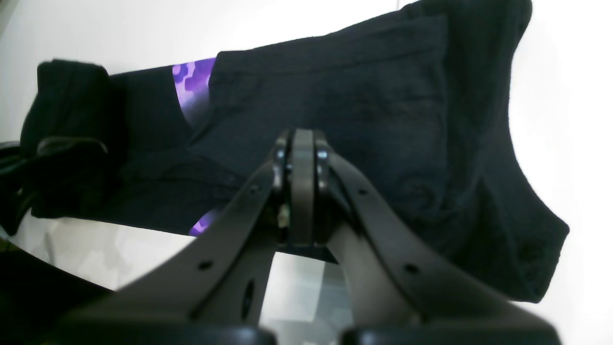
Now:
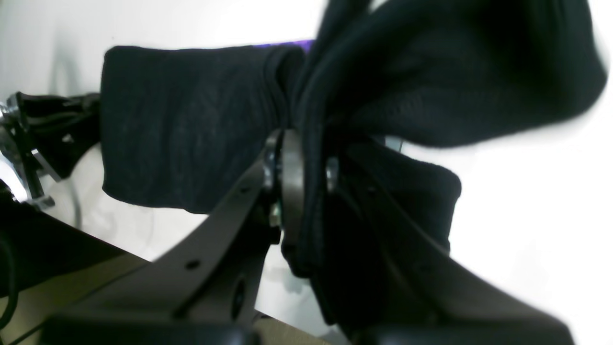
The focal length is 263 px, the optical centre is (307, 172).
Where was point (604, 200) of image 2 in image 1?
out of view
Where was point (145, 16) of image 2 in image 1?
[134, 40]
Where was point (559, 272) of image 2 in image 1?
[598, 237]
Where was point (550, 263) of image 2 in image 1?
[584, 228]
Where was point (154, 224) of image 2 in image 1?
[137, 248]
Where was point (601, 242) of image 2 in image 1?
out of view
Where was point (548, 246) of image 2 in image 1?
[576, 207]
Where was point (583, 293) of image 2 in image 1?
out of view
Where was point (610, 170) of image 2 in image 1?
out of view
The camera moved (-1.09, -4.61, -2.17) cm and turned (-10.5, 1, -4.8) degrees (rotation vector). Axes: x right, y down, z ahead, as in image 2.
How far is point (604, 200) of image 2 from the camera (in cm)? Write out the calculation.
In image 1: out of view, so can't triangulate
Depth ≈ 17.0 cm
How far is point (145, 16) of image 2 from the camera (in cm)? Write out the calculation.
In image 1: (134, 40)
Lens distortion: small
With the camera's turn undone = (134, 40) rotated by (10.5, -1, 4.8) degrees = (120, -47)
Disparity in y = -47 - 16 = -63 px
Pixels from centre = -47 - 172 = -219 px
Depth = (focal length × move down - pixels from centre × move ahead) / disparity = (263 × (-4.61) - (-219) × (-2.17)) / (-63) = (-1212.43 - 475.23) / (-63) = -1687.66 / (-63) = 26.8 cm
